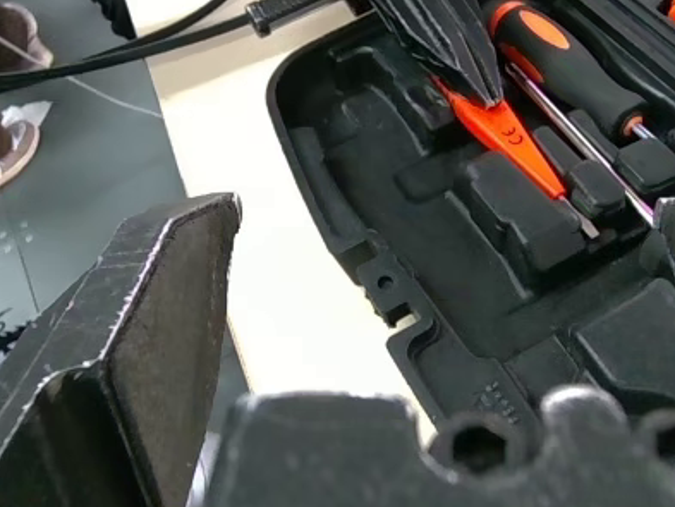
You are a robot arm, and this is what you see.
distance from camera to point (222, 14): 0.348 meters
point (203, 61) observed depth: 0.330 meters
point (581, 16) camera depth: 0.263 meters
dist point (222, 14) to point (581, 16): 0.181 meters
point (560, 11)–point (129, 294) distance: 0.255 meters
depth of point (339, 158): 0.268 meters
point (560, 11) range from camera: 0.271 meters
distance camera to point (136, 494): 0.070 meters
